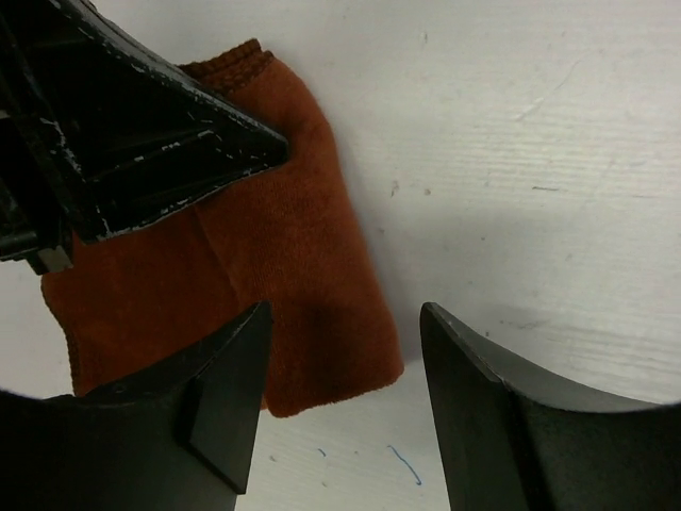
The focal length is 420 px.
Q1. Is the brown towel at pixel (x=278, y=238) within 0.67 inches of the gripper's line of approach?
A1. No.

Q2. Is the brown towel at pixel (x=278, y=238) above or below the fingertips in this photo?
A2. Above.

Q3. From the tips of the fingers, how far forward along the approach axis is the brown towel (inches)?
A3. 1.5 inches.

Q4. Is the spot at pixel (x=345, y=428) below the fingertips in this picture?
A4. Yes.

